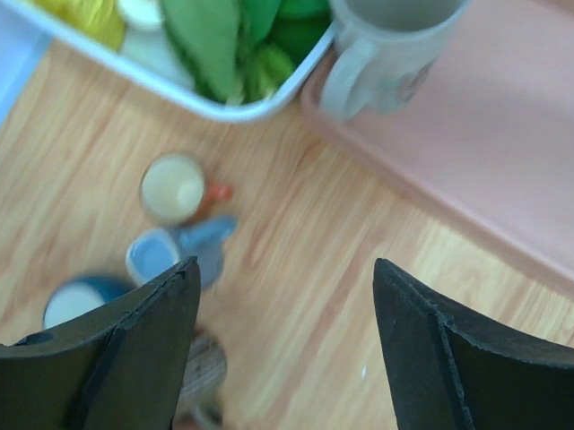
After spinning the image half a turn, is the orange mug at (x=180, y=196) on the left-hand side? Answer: no
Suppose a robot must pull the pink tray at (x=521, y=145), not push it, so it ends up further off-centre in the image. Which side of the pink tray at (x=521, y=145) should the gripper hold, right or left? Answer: right
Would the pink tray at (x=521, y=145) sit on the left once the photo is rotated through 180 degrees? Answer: yes
